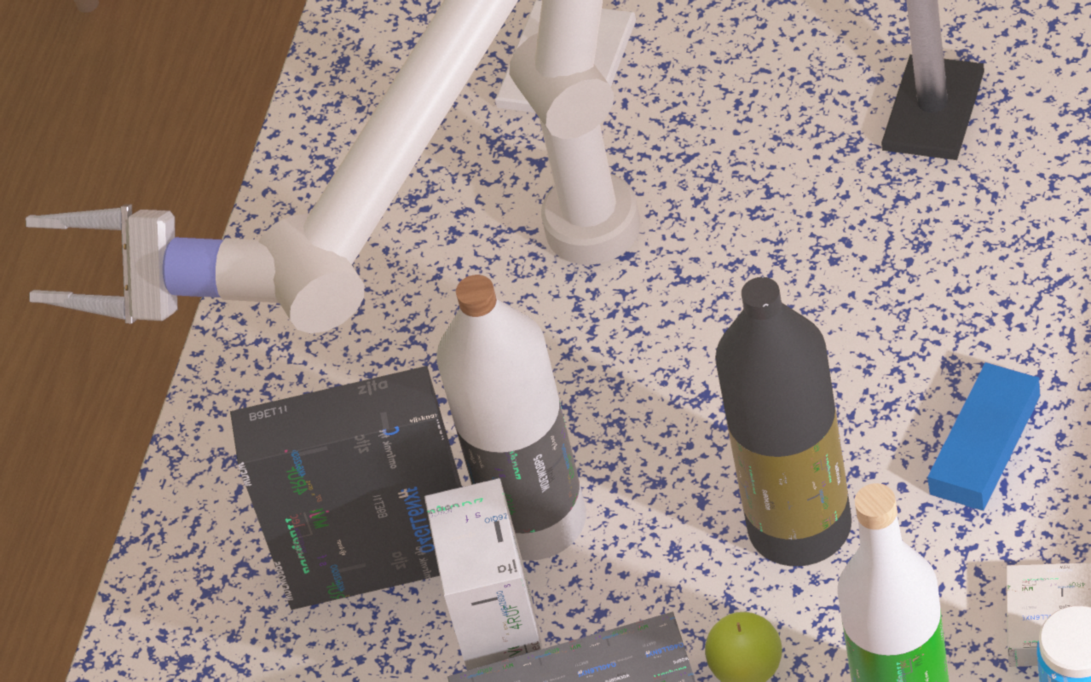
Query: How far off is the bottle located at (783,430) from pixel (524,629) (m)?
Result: 0.3
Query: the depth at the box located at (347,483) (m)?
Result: 3.0
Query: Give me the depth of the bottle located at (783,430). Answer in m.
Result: 2.9
